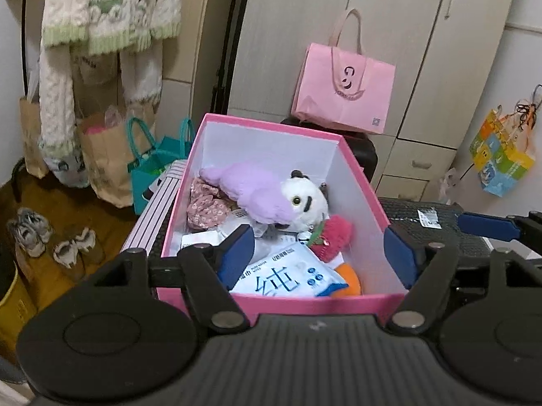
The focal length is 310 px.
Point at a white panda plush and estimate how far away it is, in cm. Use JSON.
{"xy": [308, 200], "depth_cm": 37.7}
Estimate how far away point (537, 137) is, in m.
0.875
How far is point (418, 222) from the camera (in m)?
0.500
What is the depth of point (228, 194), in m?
0.335
